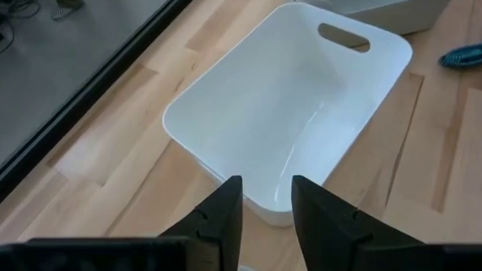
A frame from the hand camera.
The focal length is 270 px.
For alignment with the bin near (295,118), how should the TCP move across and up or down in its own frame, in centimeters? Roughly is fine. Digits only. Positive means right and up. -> (+5, -3)
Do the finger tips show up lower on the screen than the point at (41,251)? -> no
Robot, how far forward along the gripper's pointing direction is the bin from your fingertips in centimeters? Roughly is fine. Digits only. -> 20
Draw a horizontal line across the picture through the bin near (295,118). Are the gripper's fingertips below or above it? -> below
